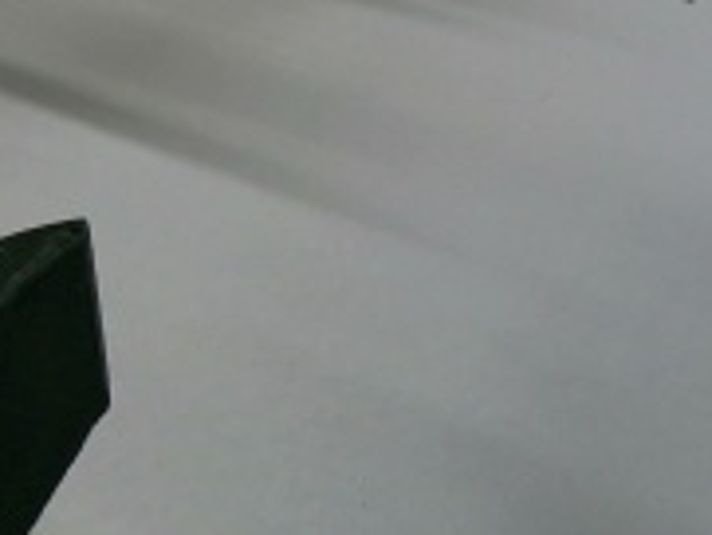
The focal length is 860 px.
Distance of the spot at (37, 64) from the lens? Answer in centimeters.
Roughly 22.6 centimeters.
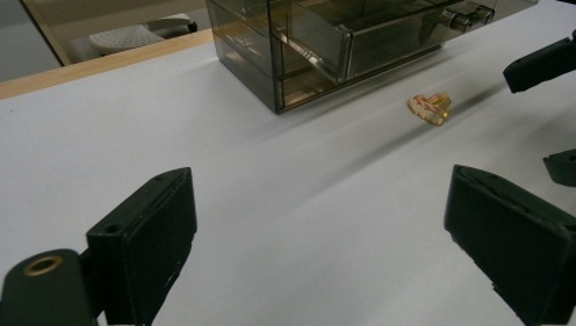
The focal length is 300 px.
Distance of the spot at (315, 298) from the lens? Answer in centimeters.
Roughly 15.7 centimeters.
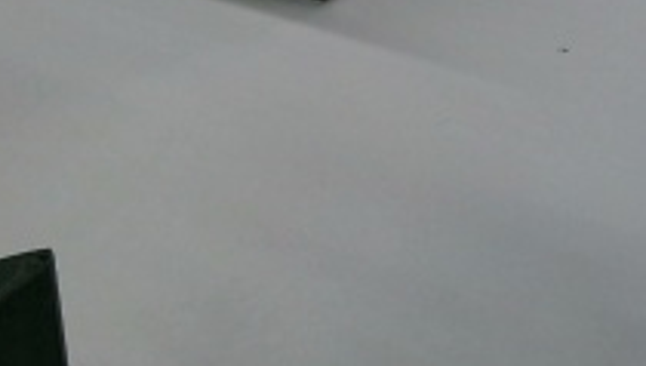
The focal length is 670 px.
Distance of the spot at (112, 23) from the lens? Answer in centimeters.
Roughly 23.5 centimeters.
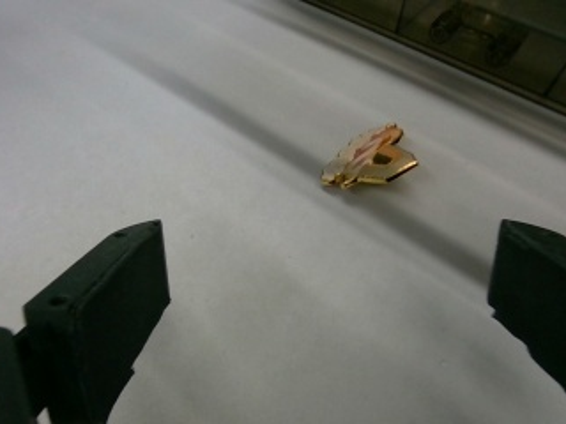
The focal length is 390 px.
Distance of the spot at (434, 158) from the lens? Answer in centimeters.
Roughly 14.6 centimeters.
